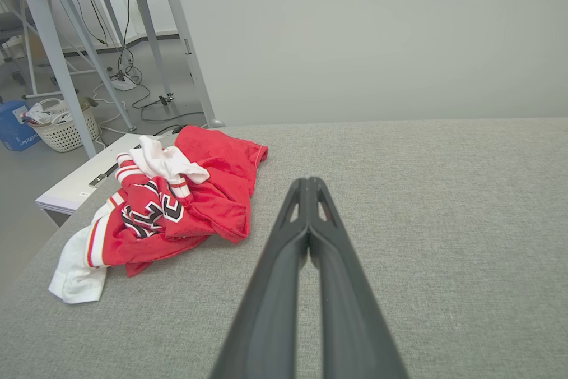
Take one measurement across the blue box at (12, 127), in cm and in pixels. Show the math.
True span ≈ 21.1 cm
Edges: (2, 104), (22, 150)
Span in the image = √((22 - 2)² + (150 - 104)²) = 50 px
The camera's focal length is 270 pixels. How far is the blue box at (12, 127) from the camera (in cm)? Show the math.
Distance from the camera = focal length × true span / span in the image = 270 × 21.1 / 50 = 113.9 cm
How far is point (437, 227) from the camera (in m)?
0.259
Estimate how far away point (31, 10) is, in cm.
73.6
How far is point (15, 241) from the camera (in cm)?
80.1
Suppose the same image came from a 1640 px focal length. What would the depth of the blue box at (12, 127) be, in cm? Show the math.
Distance from the camera = focal length × true span / span in the image = 1640 × 21.1 / 50 = 692.1 cm
